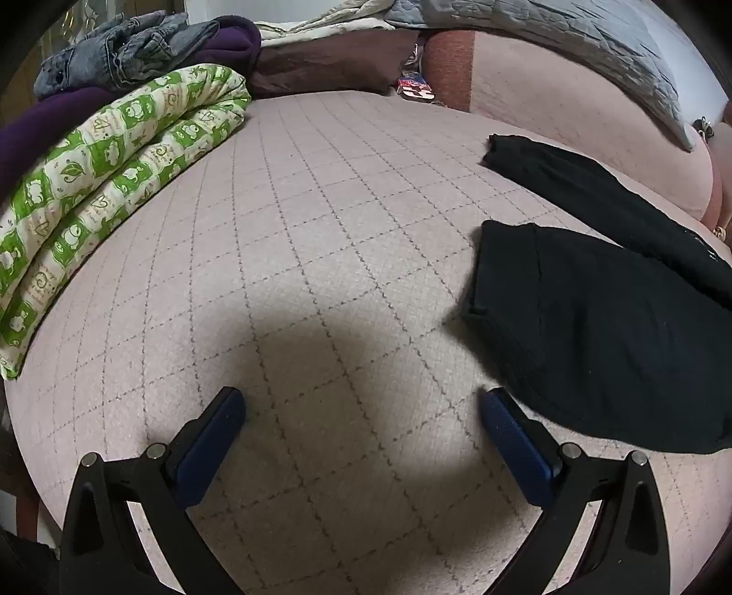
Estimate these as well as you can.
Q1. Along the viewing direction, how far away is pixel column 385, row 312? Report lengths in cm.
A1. 14 cm

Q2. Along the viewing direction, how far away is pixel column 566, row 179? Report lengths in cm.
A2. 21 cm

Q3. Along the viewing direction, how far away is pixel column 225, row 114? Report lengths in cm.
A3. 30 cm

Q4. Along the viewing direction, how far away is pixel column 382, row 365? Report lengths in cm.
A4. 13 cm

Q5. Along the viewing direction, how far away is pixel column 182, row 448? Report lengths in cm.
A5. 7 cm

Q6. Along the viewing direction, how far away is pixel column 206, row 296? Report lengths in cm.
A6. 15 cm

